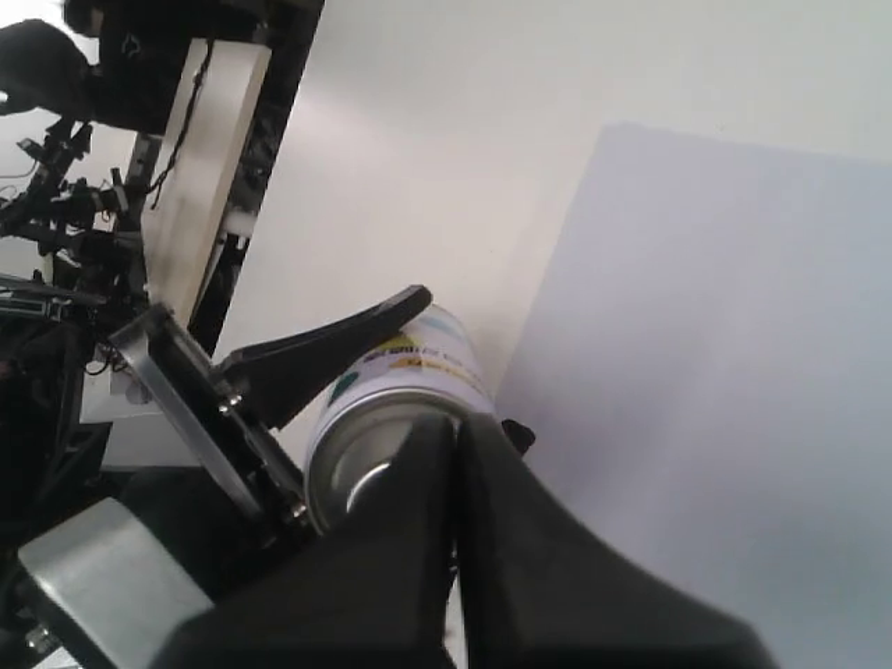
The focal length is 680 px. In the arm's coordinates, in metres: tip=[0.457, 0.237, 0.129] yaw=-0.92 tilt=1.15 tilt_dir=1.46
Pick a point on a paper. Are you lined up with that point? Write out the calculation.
Paper: at (725, 363)
Spot straight below the gripper: (886, 519)
Error right in the picture ≈ -0.045 m
Error up in the picture ≈ 0.055 m
Picture right, in the arm's axes = (cos(yaw), sin(yaw)) = (cos(-0.92), sin(-0.92)) = (0.606, -0.796)
Picture up, in the arm's axes = (-sin(yaw), cos(yaw)) = (0.796, 0.606)
Move = error right * picture right + error up * picture up = -0.045 * (0.606, -0.796) + 0.055 * (0.796, 0.606) = (0.017, 0.069) m
Target = tip + move = (0.457, 0.237) + (0.017, 0.069) = (0.474, 0.306) m
Distance to move = sqrt(0.017^2 + 0.069^2) = 0.071 m
Lined up (within 0.02 m)? 0.071 >= 0.02, so no
